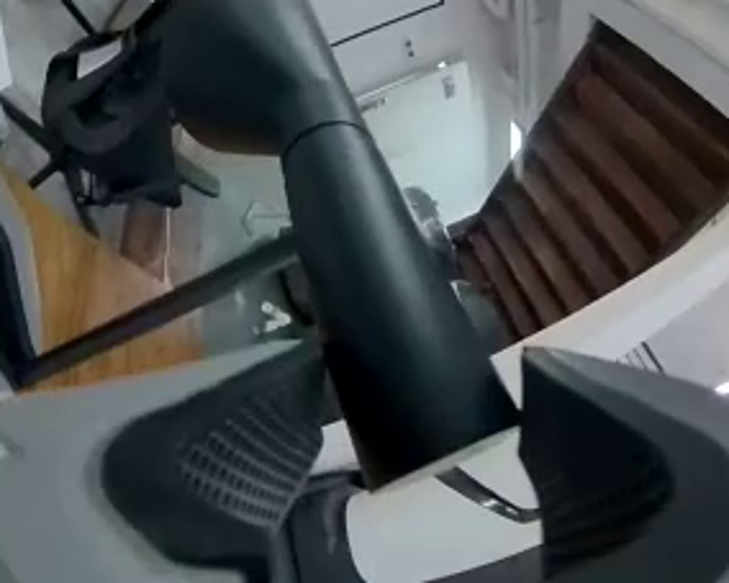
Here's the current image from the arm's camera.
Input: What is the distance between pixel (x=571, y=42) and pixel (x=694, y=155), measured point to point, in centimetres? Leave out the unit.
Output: 113.1
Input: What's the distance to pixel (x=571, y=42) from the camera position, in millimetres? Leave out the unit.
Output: 1929
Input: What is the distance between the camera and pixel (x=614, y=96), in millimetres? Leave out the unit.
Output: 1812
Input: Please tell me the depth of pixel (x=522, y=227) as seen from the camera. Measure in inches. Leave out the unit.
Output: 105.8
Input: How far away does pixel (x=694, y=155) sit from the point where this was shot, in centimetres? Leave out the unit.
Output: 147.0
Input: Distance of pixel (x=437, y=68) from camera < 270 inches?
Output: yes
